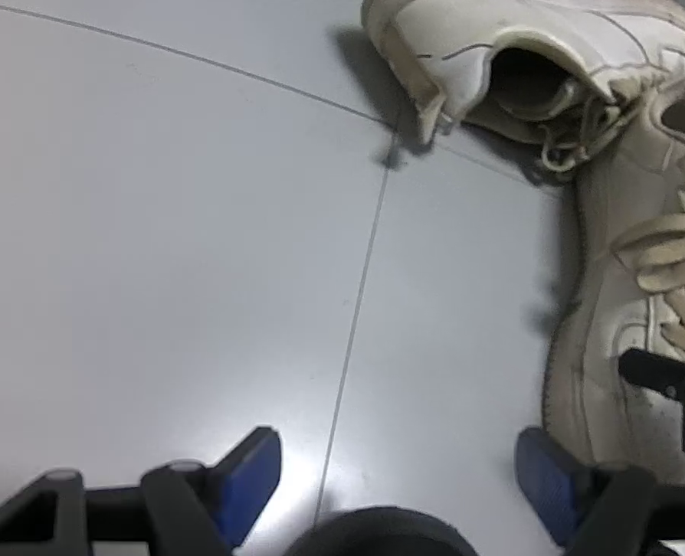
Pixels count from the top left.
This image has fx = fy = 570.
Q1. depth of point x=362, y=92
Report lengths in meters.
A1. 0.346 m.

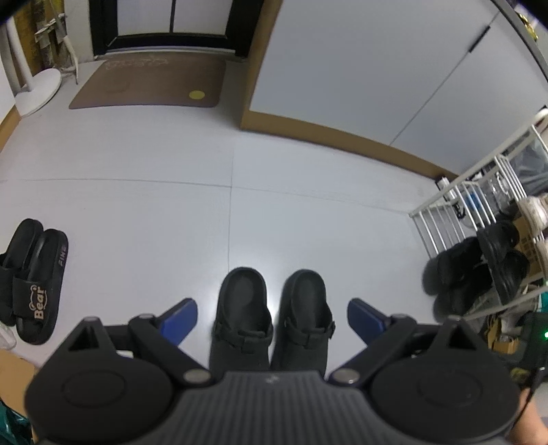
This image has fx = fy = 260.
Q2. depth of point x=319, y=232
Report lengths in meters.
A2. 0.666 m.

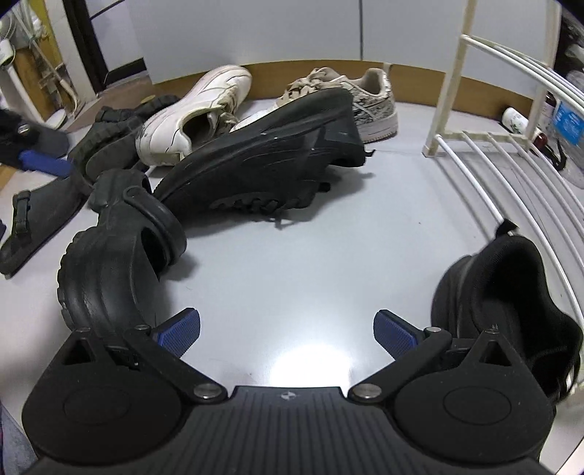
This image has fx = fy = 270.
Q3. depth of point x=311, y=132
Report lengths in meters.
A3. 0.282 m.

